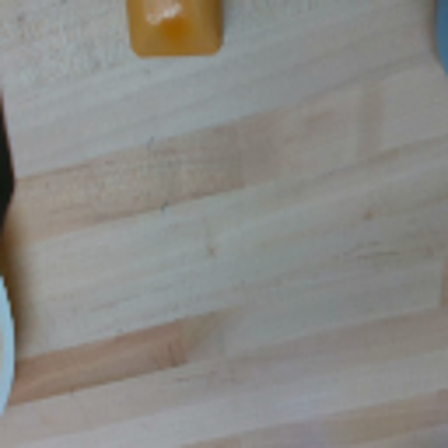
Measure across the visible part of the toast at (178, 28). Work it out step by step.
True size ≈ 4.5 cm
Edge pixels: (131, 28), (222, 28)
Size in the image = 222 - 131 = 91 px
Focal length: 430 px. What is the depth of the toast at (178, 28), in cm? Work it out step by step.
Depth = focal length * true size / size in the image = 430 * 4.5 / 91 = 21.3 cm
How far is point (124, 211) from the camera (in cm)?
28.7
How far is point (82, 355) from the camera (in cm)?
33.8
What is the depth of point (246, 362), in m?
0.347
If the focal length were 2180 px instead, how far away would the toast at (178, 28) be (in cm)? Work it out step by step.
Depth = focal length * true size / size in the image = 2180 * 4.5 / 91 = 107.8 cm
